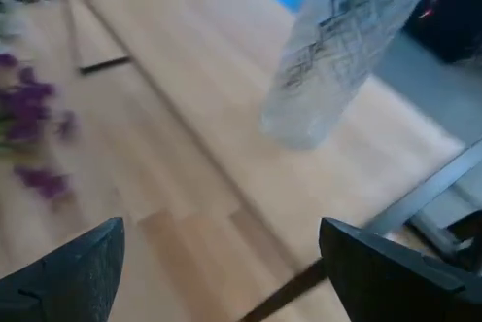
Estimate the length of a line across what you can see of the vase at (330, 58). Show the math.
True size ≈ 5.5 cm
Edge pixels: (290, 31), (363, 81)
Apparent size = √((363 − 290)² + (81 − 31)²) = 88 px
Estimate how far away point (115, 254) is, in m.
0.094
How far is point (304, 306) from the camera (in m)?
0.294
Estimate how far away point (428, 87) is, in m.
1.942
